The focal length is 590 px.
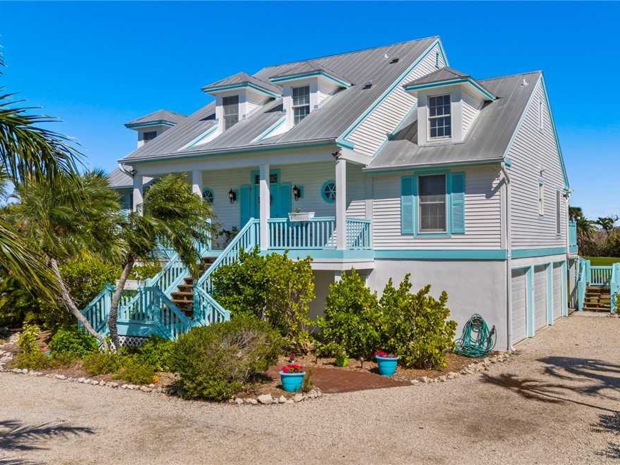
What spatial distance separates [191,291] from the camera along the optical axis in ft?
50.2

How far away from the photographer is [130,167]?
19.6 metres

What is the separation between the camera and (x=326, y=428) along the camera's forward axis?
8.76 m

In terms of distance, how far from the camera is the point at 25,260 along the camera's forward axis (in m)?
4.63

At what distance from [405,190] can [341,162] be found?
204 centimetres

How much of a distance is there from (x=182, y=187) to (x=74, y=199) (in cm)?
578

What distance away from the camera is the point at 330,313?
45.6ft

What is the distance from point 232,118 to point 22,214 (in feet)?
30.9

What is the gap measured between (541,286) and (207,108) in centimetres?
1409

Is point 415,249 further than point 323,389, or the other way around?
point 415,249

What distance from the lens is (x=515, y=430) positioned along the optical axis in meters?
8.62

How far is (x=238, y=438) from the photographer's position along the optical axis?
8267mm

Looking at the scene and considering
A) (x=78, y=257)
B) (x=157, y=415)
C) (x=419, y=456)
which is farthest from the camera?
(x=78, y=257)

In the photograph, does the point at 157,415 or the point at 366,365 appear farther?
the point at 366,365

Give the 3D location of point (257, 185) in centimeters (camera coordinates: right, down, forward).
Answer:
(-173, -157, 1970)

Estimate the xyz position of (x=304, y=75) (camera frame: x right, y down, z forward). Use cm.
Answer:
(-17, -490, 1853)

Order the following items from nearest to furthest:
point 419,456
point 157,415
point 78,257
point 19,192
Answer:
1. point 419,456
2. point 157,415
3. point 19,192
4. point 78,257

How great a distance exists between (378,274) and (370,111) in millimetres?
4754

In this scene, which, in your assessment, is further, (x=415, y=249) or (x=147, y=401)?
(x=415, y=249)

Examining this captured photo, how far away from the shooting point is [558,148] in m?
21.7

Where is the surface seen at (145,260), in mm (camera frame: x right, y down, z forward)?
(-3430, 591, 12519)

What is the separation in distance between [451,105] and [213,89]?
829 cm

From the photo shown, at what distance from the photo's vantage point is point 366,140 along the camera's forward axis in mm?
17128
